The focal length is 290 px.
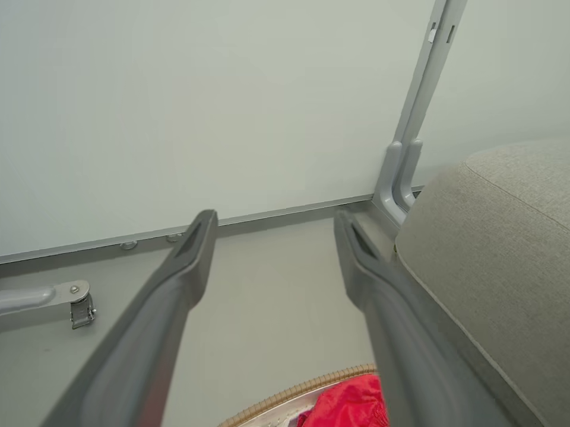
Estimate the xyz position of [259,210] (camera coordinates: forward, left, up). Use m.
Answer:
(0.716, 0.062, 0.007)

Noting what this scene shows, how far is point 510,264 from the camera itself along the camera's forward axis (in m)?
0.40

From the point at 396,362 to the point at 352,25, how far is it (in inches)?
23.86

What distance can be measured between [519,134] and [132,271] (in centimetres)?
117.7

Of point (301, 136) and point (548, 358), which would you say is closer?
point (548, 358)

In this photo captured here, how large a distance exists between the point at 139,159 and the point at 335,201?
1.633ft

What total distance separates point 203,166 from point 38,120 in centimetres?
28.3

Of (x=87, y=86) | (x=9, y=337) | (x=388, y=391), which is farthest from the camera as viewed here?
(x=9, y=337)

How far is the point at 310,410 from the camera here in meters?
0.36

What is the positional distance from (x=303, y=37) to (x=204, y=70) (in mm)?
186

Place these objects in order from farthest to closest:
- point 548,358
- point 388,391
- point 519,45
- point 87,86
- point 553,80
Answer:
point 553,80 → point 519,45 → point 87,86 → point 548,358 → point 388,391

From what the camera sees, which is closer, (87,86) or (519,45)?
(87,86)

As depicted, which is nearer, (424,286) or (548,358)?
(548,358)

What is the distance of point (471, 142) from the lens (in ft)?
2.81

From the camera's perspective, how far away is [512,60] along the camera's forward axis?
2.359 ft

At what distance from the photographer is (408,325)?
0.219ft

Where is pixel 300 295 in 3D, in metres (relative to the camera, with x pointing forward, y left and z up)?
(0.634, -0.033, -0.176)

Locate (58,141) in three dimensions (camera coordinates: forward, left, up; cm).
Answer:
(45.1, 37.9, 12.1)

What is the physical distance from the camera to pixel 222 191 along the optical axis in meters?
0.64

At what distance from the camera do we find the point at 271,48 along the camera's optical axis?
496mm

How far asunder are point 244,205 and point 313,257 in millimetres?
210

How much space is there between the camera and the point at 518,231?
0.39 m

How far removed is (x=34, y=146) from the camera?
44.1cm
